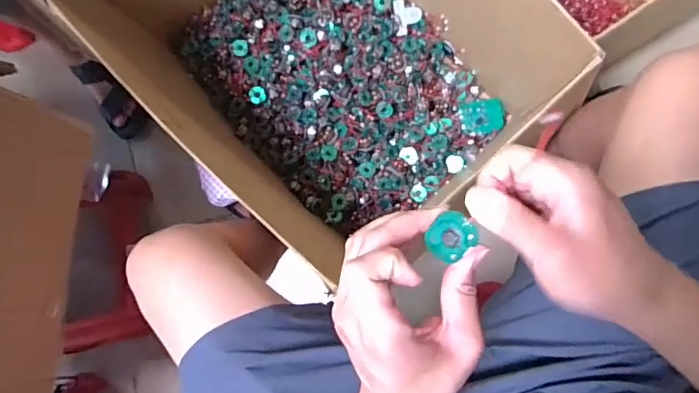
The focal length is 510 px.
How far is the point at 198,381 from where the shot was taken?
1.665ft

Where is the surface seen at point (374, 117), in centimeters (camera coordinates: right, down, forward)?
(5.1, -15.7, 101.2)

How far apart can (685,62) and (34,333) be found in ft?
2.495

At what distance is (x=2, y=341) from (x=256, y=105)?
0.620 meters

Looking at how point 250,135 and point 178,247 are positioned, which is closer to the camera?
point 178,247

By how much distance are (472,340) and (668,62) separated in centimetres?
40.0

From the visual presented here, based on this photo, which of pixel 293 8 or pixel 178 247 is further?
pixel 293 8

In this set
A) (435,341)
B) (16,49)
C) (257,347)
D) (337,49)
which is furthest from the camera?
(16,49)

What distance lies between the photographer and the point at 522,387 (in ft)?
1.534

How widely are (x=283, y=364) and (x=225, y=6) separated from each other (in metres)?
0.831

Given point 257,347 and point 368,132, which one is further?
point 368,132

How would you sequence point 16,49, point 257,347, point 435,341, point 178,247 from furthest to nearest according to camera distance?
point 16,49 → point 178,247 → point 257,347 → point 435,341

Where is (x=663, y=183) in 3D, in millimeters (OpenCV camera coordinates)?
(301, -13, 484)

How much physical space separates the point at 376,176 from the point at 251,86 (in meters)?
0.314

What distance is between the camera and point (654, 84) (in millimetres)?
515

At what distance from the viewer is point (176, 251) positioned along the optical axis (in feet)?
1.999

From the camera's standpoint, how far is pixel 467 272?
0.309m

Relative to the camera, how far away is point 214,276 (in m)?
0.627

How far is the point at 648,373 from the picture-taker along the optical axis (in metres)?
0.424

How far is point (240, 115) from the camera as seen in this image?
1023 mm

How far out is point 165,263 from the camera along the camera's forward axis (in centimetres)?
60.0

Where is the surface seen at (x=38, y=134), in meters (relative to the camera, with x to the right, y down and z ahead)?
(-0.348, -0.069, 0.566)

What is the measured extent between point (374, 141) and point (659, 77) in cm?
56.5
